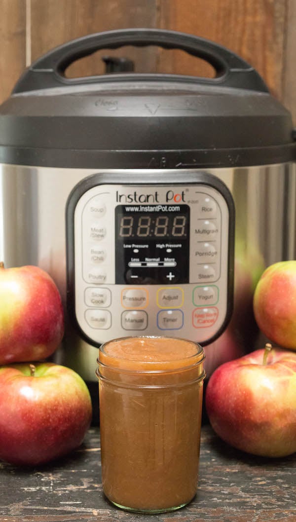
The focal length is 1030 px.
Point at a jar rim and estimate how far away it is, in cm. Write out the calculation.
Position in the image: (151, 363)
Edge pixels: (96, 359), (204, 357)
Apparent size = sqrt((204 - 96)^2 + (359 - 357)^2) = 108 px
Real size ≈ 8.1 cm
Distance = focal length * real size / apparent size = 1030 * 8.1 / 108 = 77.2 cm
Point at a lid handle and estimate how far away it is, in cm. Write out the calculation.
Position in the image: (140, 37)
Edge pixels: (20, 77), (246, 62)
Apparent size = sqrt((246 - 20)^2 + (77 - 62)^2) = 226 px
Real size ≈ 21.0 cm
Distance = focal length * real size / apparent size = 1030 * 21.0 / 226 = 95.7 cm
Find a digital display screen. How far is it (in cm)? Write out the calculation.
Position in the image: (152, 224)
Edge pixels: (116, 224), (188, 224)
Apparent size = 188 - 116 = 72 px
Real size ≈ 6.1 cm
Distance = focal length * real size / apparent size = 1030 * 6.1 / 72 = 87.3 cm
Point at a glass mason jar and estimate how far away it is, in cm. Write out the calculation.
Position in the image: (150, 421)
Edge pixels: (150, 512), (153, 336)
Apparent size = sqrt((153 - 150)^2 + (512 - 336)^2) = 176 px
Real size ≈ 13.2 cm
Distance = focal length * real size / apparent size = 1030 * 13.2 / 176 = 77.2 cm
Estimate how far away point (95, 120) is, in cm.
86.7
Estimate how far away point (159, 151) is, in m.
0.87
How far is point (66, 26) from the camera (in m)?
1.12
